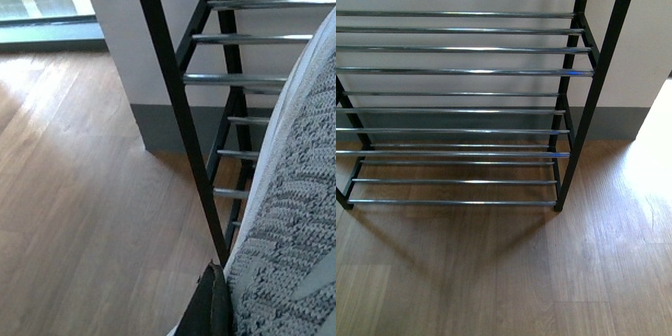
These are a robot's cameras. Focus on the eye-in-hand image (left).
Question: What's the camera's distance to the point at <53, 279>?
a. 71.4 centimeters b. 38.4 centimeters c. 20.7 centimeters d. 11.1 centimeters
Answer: a

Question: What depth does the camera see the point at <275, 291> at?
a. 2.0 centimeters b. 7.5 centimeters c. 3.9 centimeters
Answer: b

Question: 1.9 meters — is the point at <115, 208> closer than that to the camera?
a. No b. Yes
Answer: b

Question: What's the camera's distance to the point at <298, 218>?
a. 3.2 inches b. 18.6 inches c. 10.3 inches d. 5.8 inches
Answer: a

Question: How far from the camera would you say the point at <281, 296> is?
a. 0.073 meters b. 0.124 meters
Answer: a

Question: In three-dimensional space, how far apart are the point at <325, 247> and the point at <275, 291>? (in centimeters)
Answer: 1.2 centimeters

